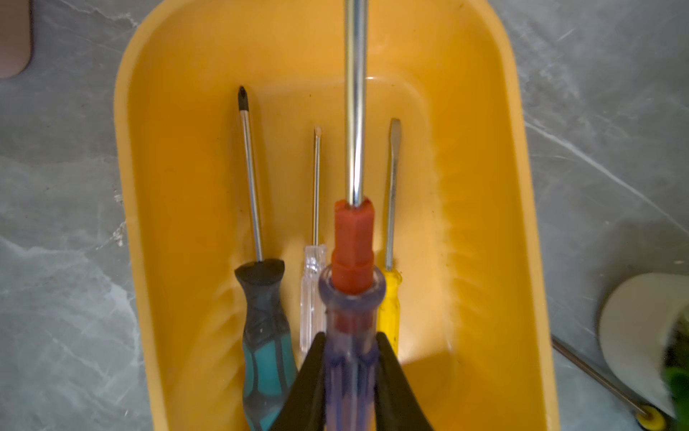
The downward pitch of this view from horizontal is 88°.
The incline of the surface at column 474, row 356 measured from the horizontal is 76°.
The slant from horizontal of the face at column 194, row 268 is 82°.
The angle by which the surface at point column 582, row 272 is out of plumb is 90°.
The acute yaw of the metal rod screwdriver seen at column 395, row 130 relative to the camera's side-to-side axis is 87°.
